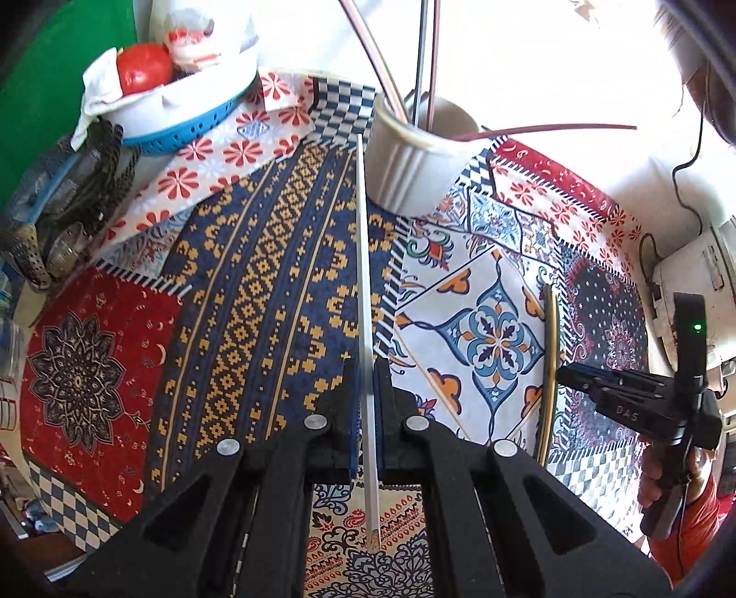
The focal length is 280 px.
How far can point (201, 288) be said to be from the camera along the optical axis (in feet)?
0.622

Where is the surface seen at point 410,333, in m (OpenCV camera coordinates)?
(0.032, 0.028, 0.211)

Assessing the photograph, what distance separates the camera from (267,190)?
0.762 ft

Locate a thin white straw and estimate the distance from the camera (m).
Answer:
(363, 275), 0.140 m

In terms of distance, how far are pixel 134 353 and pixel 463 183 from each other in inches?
14.12

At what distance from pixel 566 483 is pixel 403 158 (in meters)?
0.337

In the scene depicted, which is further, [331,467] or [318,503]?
[318,503]

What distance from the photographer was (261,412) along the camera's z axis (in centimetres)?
16.8

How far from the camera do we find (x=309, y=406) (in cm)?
17.7

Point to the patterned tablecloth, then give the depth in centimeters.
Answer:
(258, 285), 20.0 centimeters

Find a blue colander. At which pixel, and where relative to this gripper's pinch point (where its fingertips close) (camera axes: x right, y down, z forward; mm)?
(183,134), offset (-183, -195, 71)

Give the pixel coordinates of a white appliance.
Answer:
(690, 285)

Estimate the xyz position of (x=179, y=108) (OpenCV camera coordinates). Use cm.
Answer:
(-15.5, -15.4, 15.3)

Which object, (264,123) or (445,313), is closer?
(445,313)

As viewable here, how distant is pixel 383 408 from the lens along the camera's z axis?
8.4cm

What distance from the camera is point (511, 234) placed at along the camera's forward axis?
0.273 metres

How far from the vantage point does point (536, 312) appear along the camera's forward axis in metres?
0.248

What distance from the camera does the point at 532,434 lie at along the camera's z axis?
199 millimetres

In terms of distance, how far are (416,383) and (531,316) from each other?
5.51 inches

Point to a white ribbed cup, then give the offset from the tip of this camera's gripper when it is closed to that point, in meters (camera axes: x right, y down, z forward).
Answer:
(414, 161), offset (0.033, -0.132, 0.056)

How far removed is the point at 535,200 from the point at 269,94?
35.0 cm

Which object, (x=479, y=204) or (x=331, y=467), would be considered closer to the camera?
(x=331, y=467)

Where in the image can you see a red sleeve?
[690, 520]
